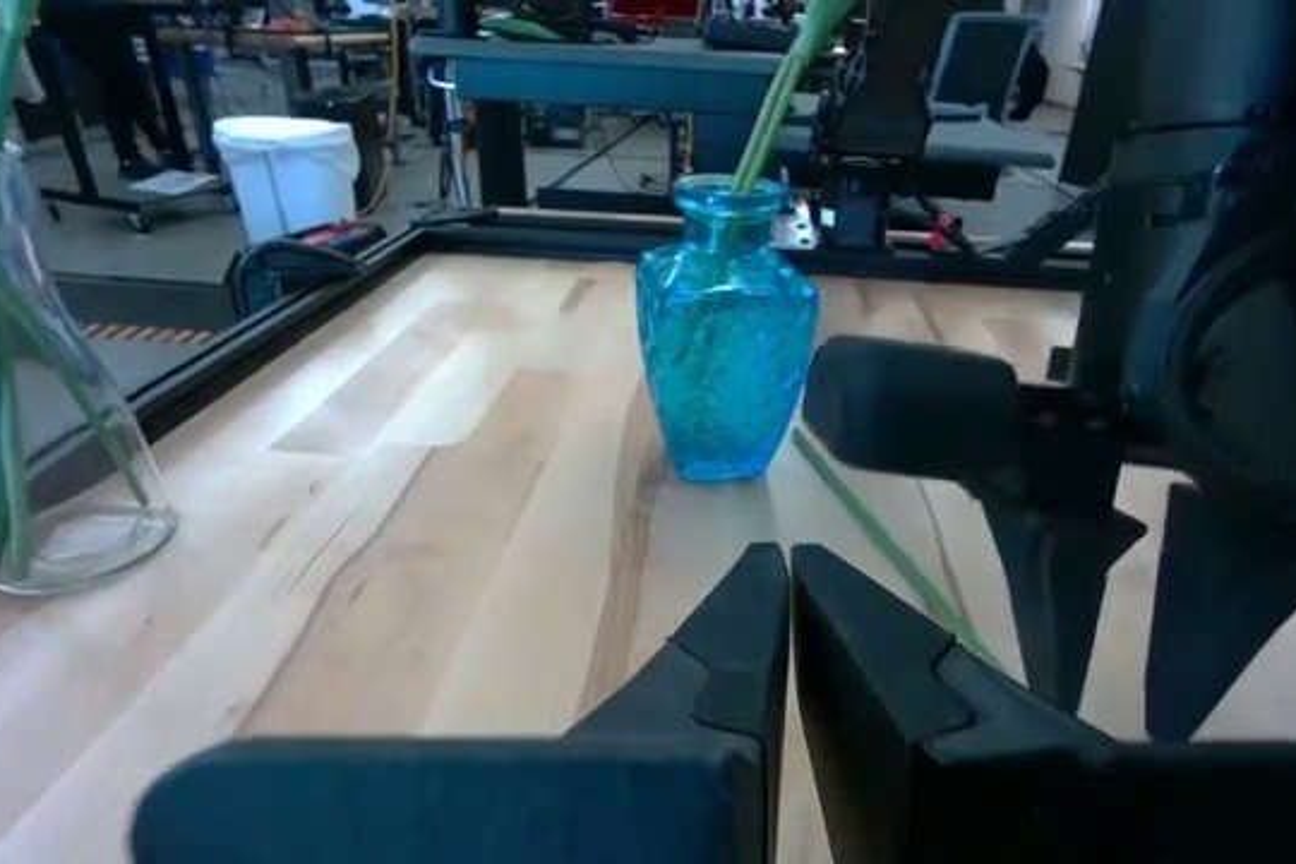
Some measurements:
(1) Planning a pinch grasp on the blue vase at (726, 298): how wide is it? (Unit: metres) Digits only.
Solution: 0.072
